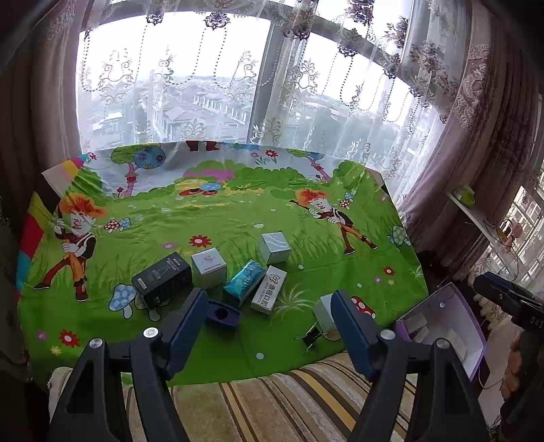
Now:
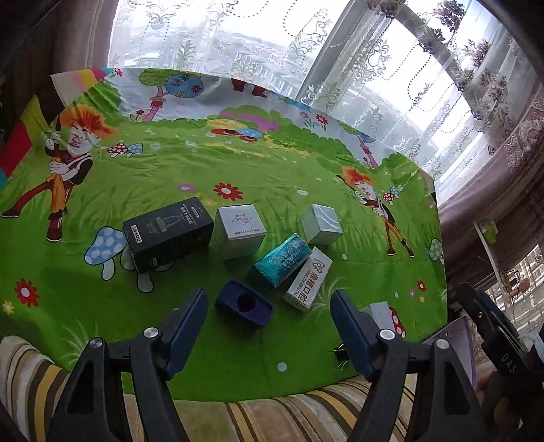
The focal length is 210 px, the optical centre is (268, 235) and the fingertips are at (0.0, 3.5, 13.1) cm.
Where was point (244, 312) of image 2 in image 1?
[221, 320]
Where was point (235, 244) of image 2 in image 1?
[207, 277]
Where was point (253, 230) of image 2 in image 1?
[217, 265]
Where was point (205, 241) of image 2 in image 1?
[189, 280]
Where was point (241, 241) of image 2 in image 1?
[210, 274]
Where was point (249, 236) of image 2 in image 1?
[214, 269]
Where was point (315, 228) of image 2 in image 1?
[267, 252]
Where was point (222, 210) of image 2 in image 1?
[194, 256]
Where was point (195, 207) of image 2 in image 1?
[176, 258]
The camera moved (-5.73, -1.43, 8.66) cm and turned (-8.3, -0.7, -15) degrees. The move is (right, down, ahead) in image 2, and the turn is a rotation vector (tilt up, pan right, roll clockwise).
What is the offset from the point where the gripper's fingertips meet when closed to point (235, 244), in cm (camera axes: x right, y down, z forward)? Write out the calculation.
In image 1: (207, 277)
Lens distortion: too large to triangulate
Estimated depth ≈ 20.0 cm
Right of the camera = (x - centre x) · depth / focal length = (235 - 268) · 20.0 / 210 = -3.1 cm
Down from the camera = (y - centre y) · depth / focal length = (244 - 235) · 20.0 / 210 = 0.9 cm
From the fingertips = (right, down, depth) - fingertips = (-3.1, 0.9, 20.0) - (0.0, 3.5, 13.1) = (-3.1, -2.6, 6.9) cm
Between the fingers? no
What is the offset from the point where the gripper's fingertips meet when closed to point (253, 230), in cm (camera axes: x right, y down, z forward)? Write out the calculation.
In image 1: (217, 265)
Lens distortion: too large to triangulate
Estimated depth ≈ 20.3 cm
Right of the camera = (x - centre x) · depth / focal length = (253 - 268) · 20.3 / 210 = -1.4 cm
Down from the camera = (y - centre y) · depth / focal length = (230 - 235) · 20.3 / 210 = -0.5 cm
From the fingertips = (right, down, depth) - fingertips = (-1.4, -0.5, 20.3) - (0.0, 3.5, 13.1) = (-1.4, -4.0, 7.2) cm
Between the fingers? no
